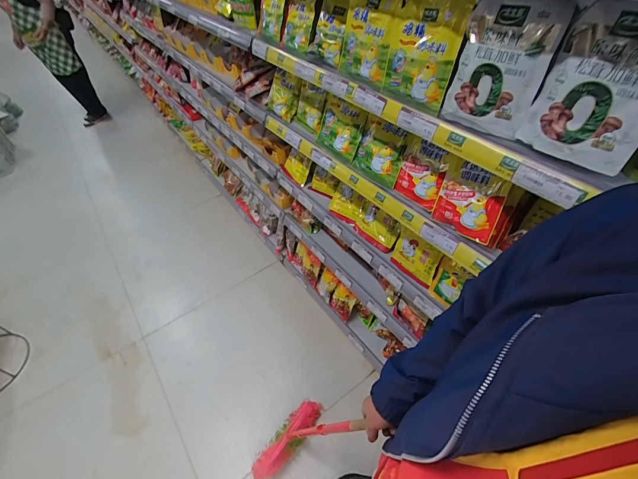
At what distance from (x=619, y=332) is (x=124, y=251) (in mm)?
2211

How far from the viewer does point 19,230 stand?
6.560ft

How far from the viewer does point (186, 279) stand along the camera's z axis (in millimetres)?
1797

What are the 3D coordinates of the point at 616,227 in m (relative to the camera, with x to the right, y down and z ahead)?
(0.181, -0.007, 0.201)

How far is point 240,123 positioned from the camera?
148.3 centimetres

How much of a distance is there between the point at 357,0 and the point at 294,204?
86.9 cm

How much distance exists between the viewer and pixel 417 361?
497mm

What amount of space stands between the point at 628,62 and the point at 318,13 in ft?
1.948

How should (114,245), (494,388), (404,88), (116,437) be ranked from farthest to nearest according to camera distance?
(114,245)
(116,437)
(404,88)
(494,388)

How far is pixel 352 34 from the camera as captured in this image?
2.249ft

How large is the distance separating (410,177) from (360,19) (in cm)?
34.3

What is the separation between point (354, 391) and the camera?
1.283 meters

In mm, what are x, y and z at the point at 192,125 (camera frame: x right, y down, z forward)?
(-793, -715, 2067)

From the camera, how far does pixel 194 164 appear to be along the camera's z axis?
2.218 metres

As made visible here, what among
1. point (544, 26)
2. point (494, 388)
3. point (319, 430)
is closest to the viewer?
point (494, 388)

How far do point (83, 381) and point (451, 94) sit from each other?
5.588 ft

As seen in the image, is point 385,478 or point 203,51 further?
point 203,51

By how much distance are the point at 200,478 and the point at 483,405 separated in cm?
129.3

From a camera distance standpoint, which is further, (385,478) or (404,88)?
(404,88)

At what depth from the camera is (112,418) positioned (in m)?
1.295

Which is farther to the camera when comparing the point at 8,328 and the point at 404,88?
the point at 8,328

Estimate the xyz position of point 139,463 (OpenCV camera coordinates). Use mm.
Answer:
(-653, 817, 1200)

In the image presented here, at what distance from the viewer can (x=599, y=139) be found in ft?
1.432
